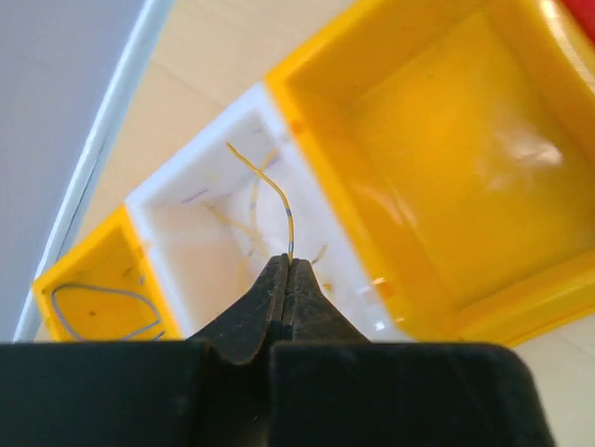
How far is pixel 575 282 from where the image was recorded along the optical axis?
0.179 m

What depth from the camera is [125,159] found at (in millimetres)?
375

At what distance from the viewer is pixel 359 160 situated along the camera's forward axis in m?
0.240

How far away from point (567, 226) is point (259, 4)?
0.828 ft

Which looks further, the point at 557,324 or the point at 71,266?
the point at 71,266

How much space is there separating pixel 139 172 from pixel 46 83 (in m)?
0.100

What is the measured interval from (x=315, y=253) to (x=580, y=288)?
0.154m

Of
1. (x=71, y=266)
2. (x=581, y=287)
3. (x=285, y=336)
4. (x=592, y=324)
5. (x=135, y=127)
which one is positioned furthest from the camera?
(x=135, y=127)

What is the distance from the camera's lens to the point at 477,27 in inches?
9.11

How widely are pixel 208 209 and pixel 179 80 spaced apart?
4.62 inches

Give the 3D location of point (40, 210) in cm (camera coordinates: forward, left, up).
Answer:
(40.7, 24.9, 1.3)

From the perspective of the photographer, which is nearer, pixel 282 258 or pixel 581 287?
pixel 282 258

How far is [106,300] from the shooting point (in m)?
0.326

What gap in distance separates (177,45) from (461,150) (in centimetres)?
24.3

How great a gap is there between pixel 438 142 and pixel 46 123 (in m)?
0.325

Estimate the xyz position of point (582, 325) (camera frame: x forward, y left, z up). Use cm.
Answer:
(21.7, -15.3, -5.4)

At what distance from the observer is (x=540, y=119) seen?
220 millimetres

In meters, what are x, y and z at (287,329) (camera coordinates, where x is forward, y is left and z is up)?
(0.085, 0.002, -0.021)

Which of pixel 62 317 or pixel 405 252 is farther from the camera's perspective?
pixel 62 317

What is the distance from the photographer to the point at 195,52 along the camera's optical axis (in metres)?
0.333

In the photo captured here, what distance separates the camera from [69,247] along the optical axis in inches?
16.54

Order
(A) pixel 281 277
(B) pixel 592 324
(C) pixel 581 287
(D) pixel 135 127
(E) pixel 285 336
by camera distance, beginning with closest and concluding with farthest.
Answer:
(E) pixel 285 336 → (A) pixel 281 277 → (C) pixel 581 287 → (B) pixel 592 324 → (D) pixel 135 127

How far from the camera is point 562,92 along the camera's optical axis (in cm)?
18.4
